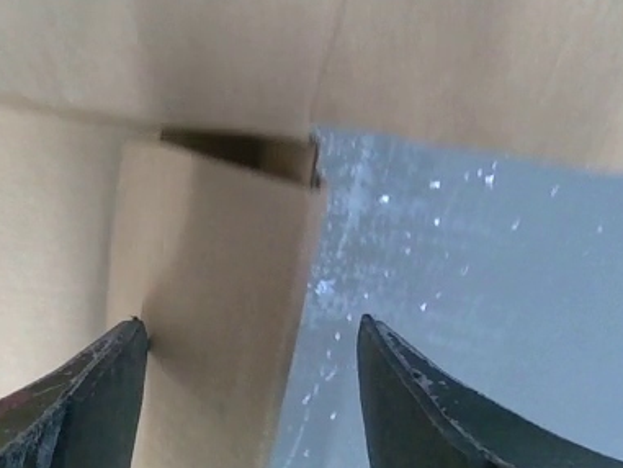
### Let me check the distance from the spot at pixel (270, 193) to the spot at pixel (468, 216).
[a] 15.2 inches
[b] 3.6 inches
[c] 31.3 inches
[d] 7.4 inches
b

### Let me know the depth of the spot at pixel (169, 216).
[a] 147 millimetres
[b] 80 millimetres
a

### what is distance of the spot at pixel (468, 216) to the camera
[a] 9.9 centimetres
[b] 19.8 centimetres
b

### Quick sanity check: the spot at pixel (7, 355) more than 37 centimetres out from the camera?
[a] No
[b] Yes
a

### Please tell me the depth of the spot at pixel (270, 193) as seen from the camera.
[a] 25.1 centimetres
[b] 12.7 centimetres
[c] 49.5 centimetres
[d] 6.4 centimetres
b

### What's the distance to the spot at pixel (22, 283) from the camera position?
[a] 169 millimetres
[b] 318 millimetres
a

